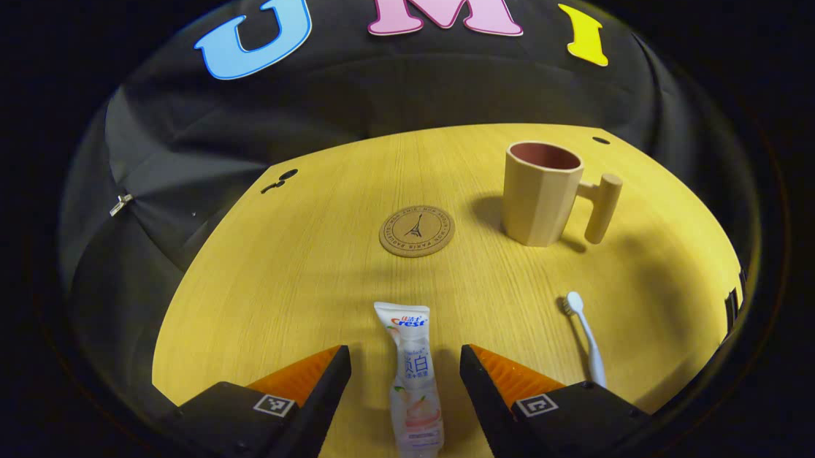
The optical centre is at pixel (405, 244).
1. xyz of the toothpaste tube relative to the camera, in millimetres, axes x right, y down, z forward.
(-2, 62, 172)
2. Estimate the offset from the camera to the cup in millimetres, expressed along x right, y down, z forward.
(113, -61, 163)
